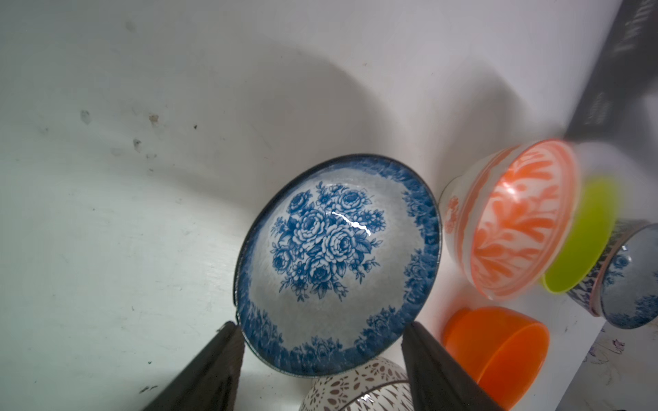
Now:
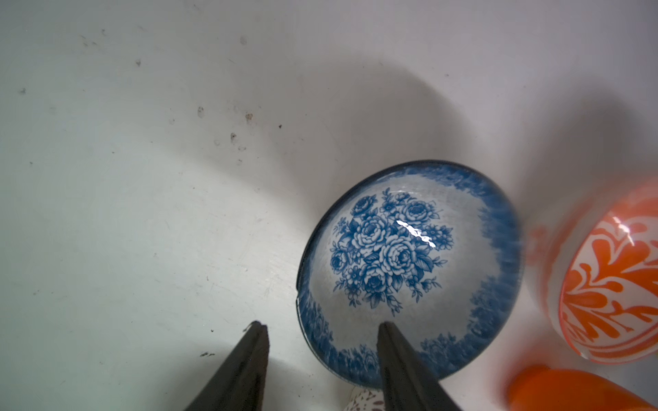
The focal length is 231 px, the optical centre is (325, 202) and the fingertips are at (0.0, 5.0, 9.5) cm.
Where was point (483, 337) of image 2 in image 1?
[416, 303]
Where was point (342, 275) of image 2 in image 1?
[287, 274]
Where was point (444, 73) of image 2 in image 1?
[362, 62]
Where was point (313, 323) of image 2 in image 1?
[259, 331]
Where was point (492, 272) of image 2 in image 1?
[418, 246]
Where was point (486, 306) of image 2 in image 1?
[416, 276]
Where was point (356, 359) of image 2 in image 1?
[308, 353]
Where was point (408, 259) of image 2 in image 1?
[349, 245]
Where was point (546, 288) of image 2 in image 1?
[461, 249]
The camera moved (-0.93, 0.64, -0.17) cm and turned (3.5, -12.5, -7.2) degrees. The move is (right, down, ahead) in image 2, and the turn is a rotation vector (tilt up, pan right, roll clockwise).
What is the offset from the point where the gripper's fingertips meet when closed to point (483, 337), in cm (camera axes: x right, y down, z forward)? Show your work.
Match in image 1: (416, 303)
Lens distortion: small
Without the rotation = (416, 303) rotated by (-3.5, 12.5, 7.2) degrees = (468, 349)
Shift in x = 468 - 483 = -15 px
Pixels from centre = 468 - 325 = 143 px
Depth = (focal length × move right - pixels from centre × move ahead) / shift = (231 × (-0.93) - 143 × (-0.17)) / (-15) = (-214.83 - (-24.31)) / (-15) = -190.52 / (-15) = 12.7 cm
Right of the camera ≈ 8.7 cm
Down from the camera ≈ 7.0 cm
Offset = (right, down, depth) - fingertips = (8.7, 7.0, 12.7) - (0.0, 5.0, 9.5) = (8.7, 2.0, 3.2) cm
Between the fingers? no
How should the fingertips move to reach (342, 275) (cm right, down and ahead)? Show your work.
Match in image 1: (287, 274)
Lens distortion: small
Without the rotation = (287, 274) rotated by (-3.5, 12.5, 7.2) degrees = (328, 286)
Shift in x = 328 - 342 = -14 px
Pixels from centre = 328 - 325 = 3 px
Depth = (focal length × move right - pixels from centre × move ahead) / shift = (231 × (-0.93) - 3 × (-0.17)) / (-14) = (-214.83 - (-0.51)) / (-14) = -214.32 / (-14) = 15.3 cm
Right of the camera ≈ 1.2 cm
Down from the camera ≈ 4.6 cm
Offset = (right, down, depth) - fingertips = (1.2, 4.6, 15.3) - (0.0, 5.0, 9.5) = (1.2, -0.4, 5.8) cm
Between the fingers? no
